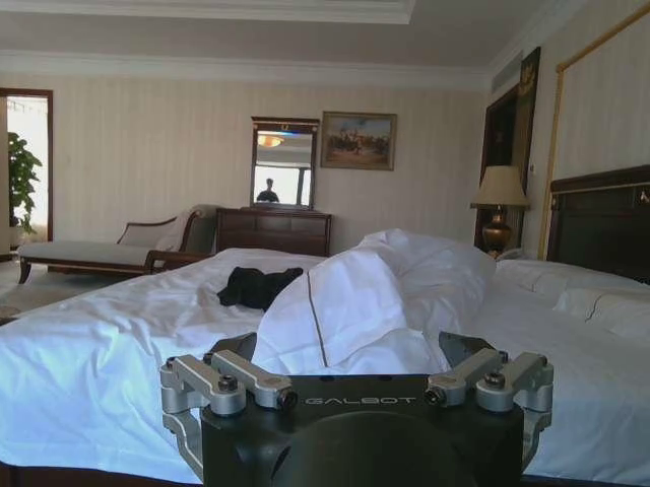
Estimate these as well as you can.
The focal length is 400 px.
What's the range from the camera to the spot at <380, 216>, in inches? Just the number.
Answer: 170
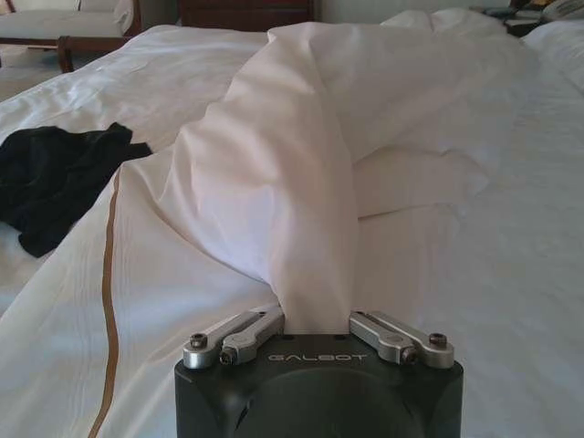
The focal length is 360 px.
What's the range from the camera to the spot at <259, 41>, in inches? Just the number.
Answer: 55
